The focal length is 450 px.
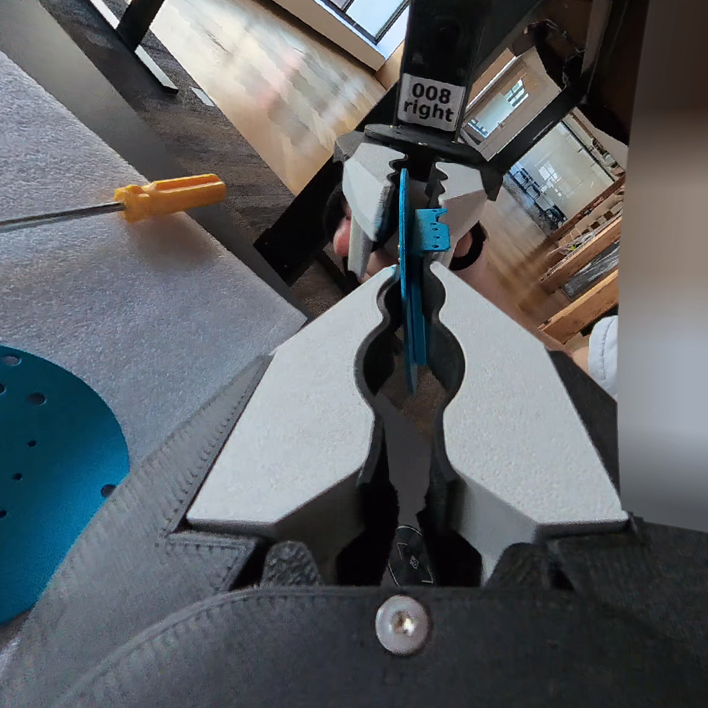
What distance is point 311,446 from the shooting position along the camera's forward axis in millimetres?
79

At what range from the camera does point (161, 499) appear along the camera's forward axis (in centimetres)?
7.5

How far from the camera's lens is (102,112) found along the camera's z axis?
0.275 metres

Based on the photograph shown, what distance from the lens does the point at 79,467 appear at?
5.92 inches

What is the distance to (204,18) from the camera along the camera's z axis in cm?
280.3

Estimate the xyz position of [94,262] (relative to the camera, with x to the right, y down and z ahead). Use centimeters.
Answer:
(-10.3, -4.0, 20.1)

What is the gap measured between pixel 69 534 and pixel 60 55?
11.19 inches

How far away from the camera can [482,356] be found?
92 millimetres

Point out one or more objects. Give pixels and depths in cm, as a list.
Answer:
- orange-handled screwdriver [169, 197]: 23.4 cm
- white foam mat [81, 294]: 18.8 cm
- small blue bracket [432, 230]: 13.8 cm
- blue metal disc [410, 329]: 13.2 cm

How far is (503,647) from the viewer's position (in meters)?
0.050

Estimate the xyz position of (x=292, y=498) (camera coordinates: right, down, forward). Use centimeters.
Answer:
(-0.8, 2.1, 7.2)

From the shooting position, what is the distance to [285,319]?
26.1 centimetres
